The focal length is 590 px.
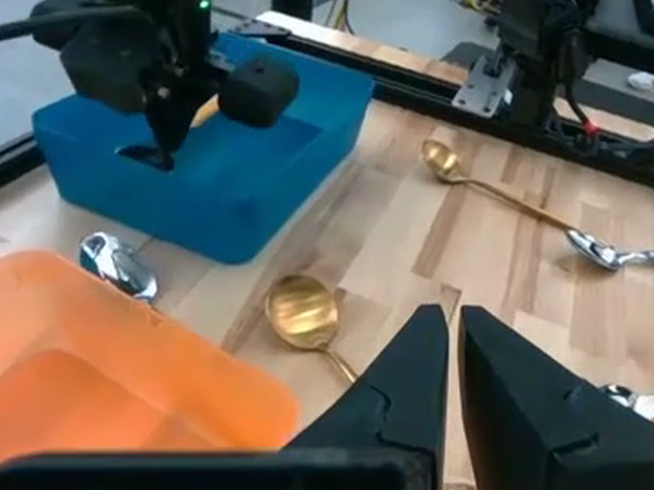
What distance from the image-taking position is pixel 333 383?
14.65 inches

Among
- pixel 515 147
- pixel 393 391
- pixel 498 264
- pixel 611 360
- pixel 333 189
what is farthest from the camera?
pixel 515 147

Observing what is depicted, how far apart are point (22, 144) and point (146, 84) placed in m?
0.182

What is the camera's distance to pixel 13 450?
322 millimetres

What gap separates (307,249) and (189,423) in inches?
6.76

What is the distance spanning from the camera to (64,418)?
338 millimetres

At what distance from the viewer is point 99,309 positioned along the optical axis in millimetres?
341

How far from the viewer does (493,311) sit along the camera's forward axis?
438mm

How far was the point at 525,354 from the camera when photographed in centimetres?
8.1

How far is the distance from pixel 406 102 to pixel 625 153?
0.258 m

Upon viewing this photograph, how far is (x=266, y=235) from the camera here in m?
0.456

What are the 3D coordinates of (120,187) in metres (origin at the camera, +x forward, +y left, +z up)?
(0.439, 0.145, 0.041)

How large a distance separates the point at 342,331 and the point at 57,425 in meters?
0.174

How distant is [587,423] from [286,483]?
40 mm

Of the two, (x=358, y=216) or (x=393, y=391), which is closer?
(x=393, y=391)

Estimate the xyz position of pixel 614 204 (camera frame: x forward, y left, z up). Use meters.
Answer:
(0.580, -0.300, 0.042)

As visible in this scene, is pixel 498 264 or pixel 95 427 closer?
pixel 95 427

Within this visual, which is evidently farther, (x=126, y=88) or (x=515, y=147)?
(x=515, y=147)

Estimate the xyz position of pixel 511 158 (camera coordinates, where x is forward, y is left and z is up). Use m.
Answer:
(0.628, -0.204, 0.095)

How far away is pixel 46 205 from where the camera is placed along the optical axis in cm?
47.3

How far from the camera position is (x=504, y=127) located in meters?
0.654

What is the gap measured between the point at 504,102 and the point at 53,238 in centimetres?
49.1

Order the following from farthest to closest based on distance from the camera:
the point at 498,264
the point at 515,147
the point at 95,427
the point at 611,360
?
the point at 515,147, the point at 498,264, the point at 611,360, the point at 95,427
